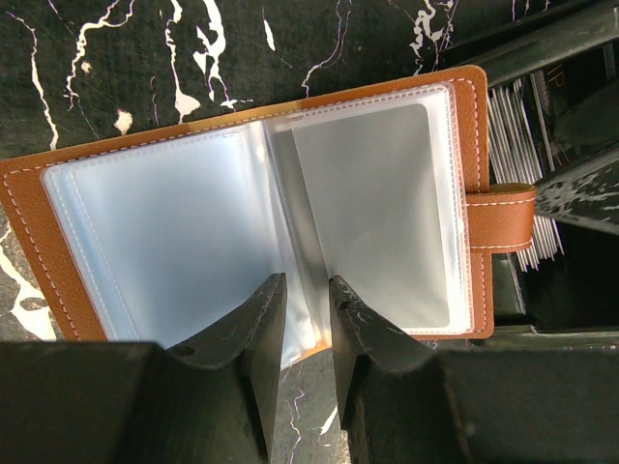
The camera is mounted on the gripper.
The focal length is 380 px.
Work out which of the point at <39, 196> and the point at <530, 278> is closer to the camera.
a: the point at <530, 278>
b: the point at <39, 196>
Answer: b: the point at <39, 196>
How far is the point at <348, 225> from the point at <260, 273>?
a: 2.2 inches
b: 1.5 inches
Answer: b: 1.5 inches
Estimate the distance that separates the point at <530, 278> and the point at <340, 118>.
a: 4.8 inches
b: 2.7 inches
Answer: a: 4.8 inches
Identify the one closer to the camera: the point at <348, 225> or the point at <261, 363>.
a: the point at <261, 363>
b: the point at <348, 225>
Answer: a: the point at <261, 363>
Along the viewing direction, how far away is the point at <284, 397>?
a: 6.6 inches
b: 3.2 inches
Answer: a: 6.6 inches
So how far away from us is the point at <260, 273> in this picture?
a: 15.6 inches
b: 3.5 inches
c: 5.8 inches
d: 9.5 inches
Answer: c: 5.8 inches
